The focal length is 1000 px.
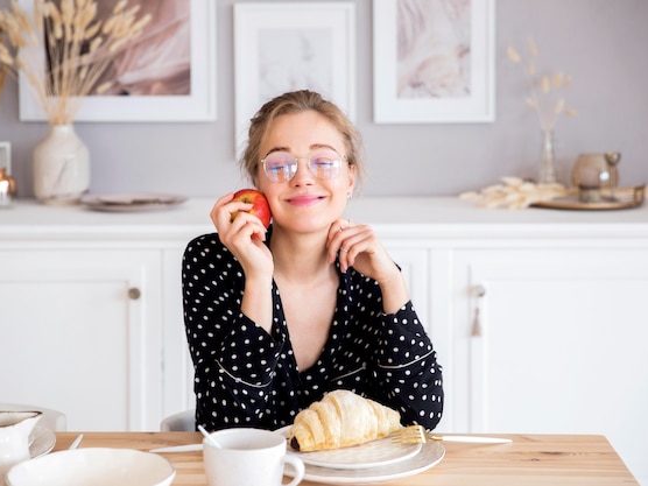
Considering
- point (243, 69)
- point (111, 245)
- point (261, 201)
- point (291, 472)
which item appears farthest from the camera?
point (243, 69)

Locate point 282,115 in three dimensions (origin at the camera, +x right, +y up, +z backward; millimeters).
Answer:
(-75, 230, -1806)

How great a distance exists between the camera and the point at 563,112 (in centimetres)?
317

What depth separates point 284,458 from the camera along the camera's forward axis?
1.06m

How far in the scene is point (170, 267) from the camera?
266 cm

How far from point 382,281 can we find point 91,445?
58cm

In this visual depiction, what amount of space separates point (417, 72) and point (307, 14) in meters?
0.39

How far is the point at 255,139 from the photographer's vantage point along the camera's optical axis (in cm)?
186

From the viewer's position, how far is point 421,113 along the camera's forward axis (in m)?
3.16

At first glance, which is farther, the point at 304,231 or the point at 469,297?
the point at 469,297

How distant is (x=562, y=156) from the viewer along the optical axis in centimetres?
319

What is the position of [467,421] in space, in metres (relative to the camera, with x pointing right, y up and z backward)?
(0.39, -0.48, -2.70)

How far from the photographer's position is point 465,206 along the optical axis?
2948 mm

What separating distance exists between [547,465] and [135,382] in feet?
5.19

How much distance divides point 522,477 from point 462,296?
1421 millimetres

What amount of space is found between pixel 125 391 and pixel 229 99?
1005 millimetres

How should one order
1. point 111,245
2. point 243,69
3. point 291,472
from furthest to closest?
point 243,69, point 111,245, point 291,472

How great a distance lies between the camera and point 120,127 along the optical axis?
125 inches

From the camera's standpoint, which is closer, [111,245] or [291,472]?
[291,472]

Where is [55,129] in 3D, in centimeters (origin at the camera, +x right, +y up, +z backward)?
(-82, 34, -303)

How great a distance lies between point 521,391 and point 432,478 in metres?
1.50

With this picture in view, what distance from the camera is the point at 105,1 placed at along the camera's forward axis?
3.10 meters

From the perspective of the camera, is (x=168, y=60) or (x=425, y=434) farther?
(x=168, y=60)
